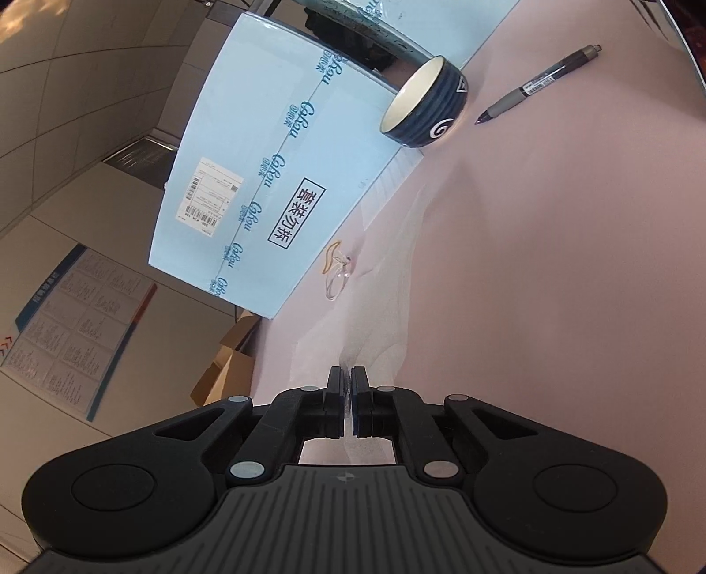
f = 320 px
the spot at column 119, row 232 distance to camera (inches): 88.4
estimated 3D distance, the spot at column 327, row 94 to the spot at column 523, row 116 (inches): 10.3
the spot at column 523, row 116 depth (inches): 7.9
